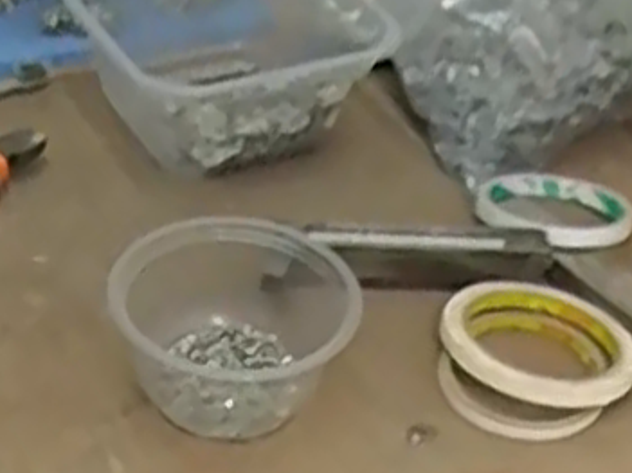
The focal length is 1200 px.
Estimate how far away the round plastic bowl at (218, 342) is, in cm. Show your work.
Endpoints: (107, 309), (362, 309)
Actual span ≈ 12.6 cm
Span in the image = 362 - 107 = 255 px
Depth = focal length * actual span / span in the image = 1200 * 12.6 / 255 = 59.3 cm
